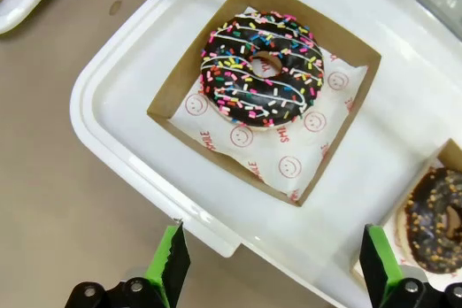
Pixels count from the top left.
Do you know how wide the chocolate donut @ (256, 101) is? In centimeters, please.
8.9 centimetres
How far back from the lens is the chocolate donut @ (256, 101)? In centimeters, please.
22.0 centimetres
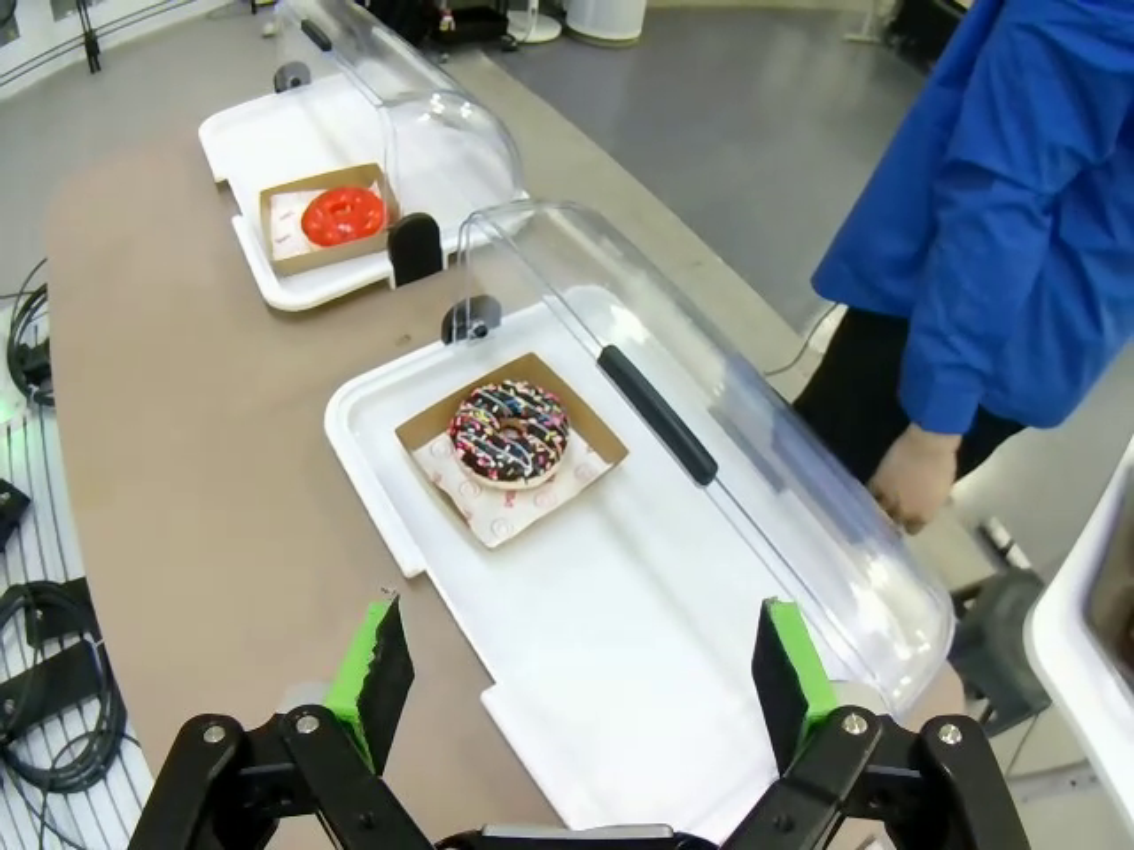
How far back from the lens is the chocolate donut @ (509, 429)? In centimeters, please.
50.1 centimetres
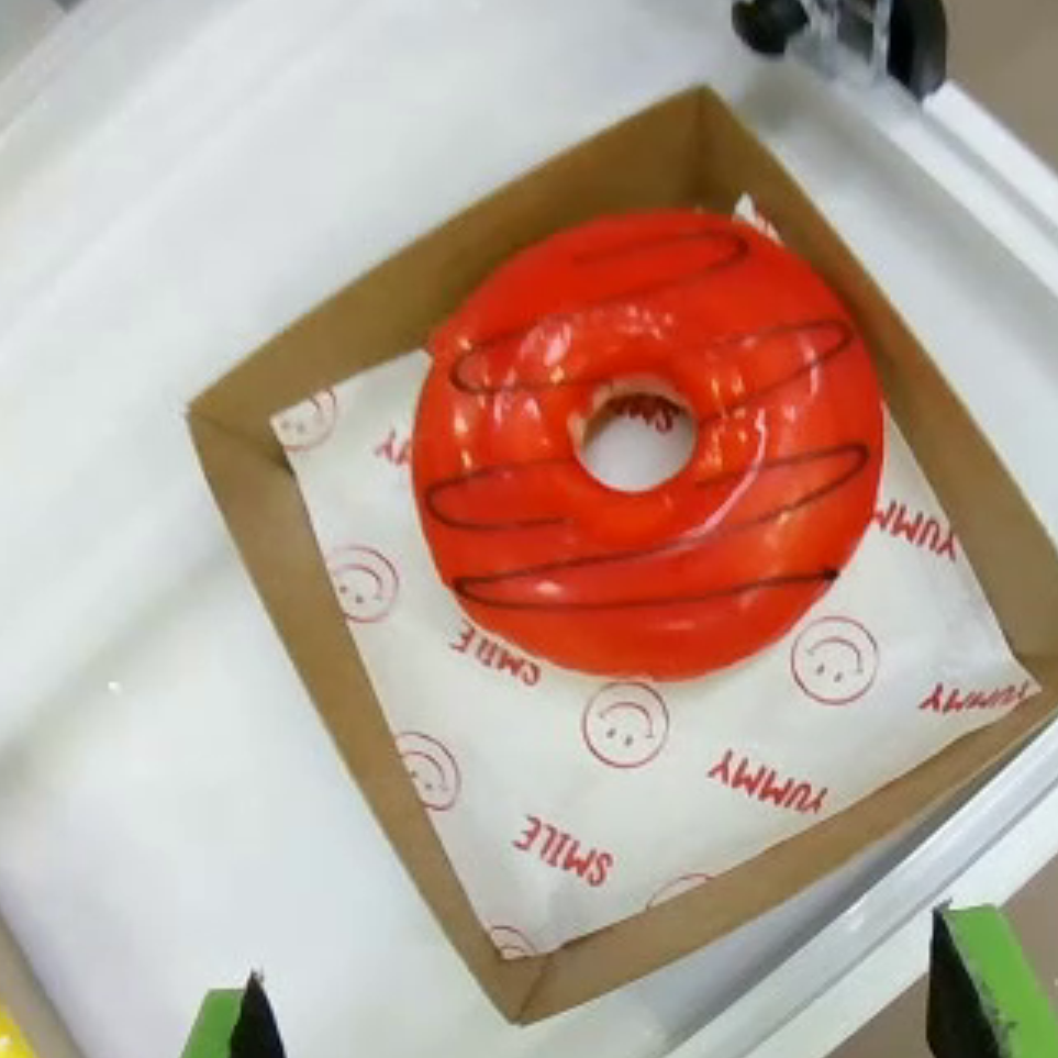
How far back from the lens is the red glazed donut? In centimeters, please.
21.2 centimetres
